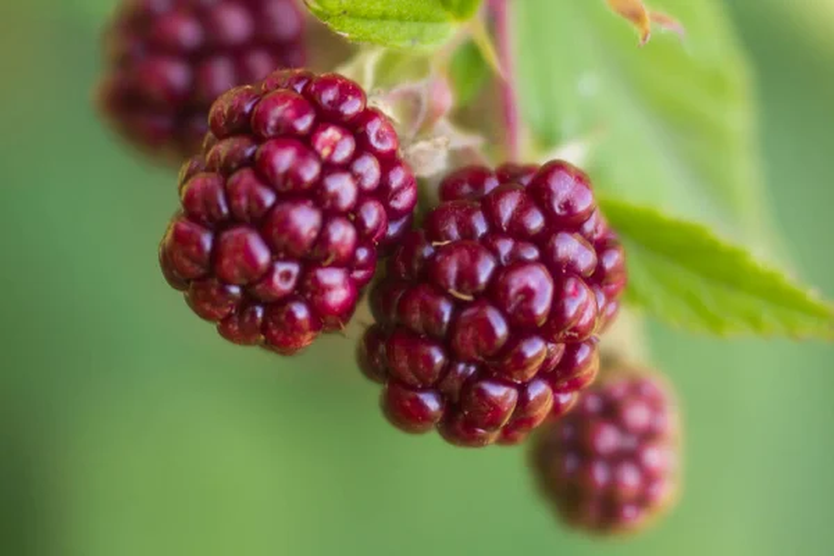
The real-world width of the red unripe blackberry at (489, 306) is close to 0.019 meters.
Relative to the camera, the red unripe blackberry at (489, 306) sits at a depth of 0.088 meters.
